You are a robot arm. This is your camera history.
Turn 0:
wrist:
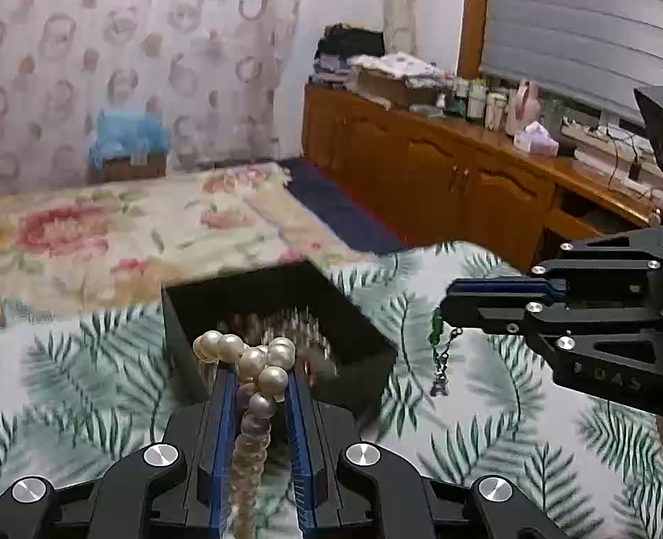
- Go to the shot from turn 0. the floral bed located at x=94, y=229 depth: 1.02 metres
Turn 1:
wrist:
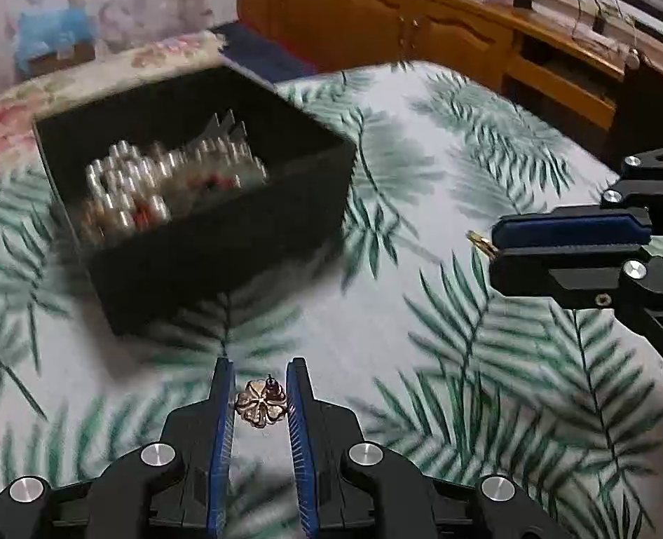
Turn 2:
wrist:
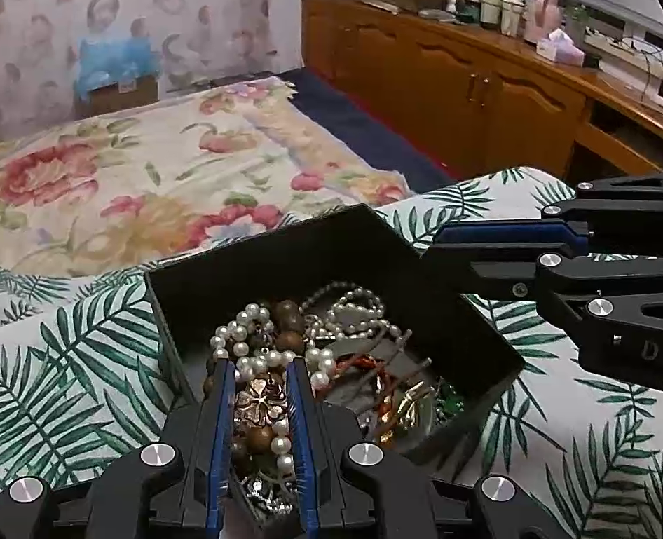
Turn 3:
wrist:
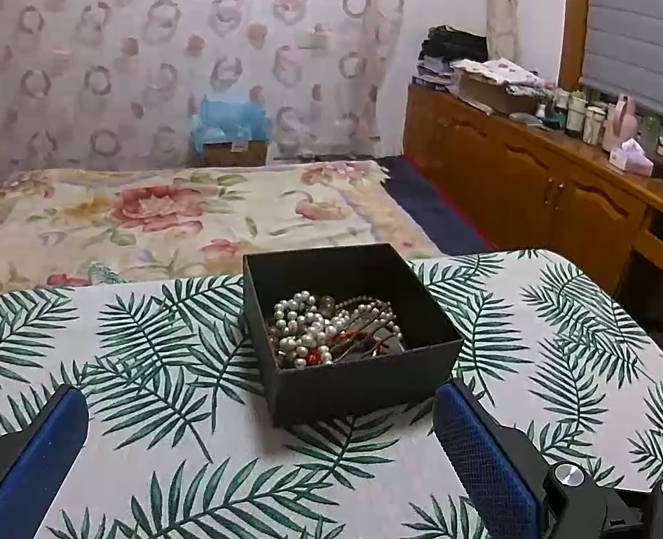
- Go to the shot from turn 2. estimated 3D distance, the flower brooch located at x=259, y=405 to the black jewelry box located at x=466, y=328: 0.10 metres
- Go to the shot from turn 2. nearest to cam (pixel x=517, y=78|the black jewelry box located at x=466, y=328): the black jewelry box located at x=466, y=328
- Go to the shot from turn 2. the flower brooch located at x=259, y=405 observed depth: 0.17 metres
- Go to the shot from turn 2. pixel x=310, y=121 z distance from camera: 1.13 metres
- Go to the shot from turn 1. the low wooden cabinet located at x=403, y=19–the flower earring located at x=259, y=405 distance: 1.53 metres
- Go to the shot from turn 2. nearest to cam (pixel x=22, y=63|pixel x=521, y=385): pixel x=521, y=385
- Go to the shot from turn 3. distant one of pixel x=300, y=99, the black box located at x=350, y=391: pixel x=300, y=99
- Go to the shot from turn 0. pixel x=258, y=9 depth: 1.86 metres
